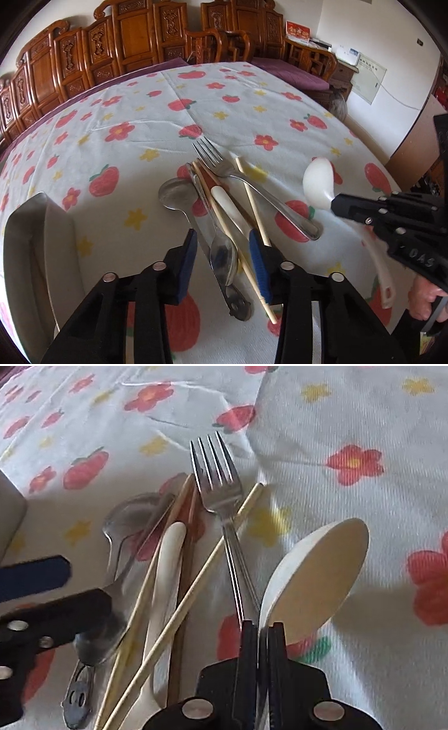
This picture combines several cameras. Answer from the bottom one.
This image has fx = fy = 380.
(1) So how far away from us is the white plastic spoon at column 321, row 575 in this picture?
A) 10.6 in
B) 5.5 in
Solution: B)
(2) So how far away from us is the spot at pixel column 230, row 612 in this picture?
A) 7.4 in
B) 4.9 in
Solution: A)
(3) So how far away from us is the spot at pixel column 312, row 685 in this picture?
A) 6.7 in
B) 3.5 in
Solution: B)
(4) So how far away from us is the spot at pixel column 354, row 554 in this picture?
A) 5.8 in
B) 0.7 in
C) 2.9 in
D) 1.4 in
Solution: A)
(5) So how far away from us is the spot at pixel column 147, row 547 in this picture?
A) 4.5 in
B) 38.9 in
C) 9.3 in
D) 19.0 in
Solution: C)
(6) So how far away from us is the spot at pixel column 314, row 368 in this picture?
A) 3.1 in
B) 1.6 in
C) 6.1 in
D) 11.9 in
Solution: D)
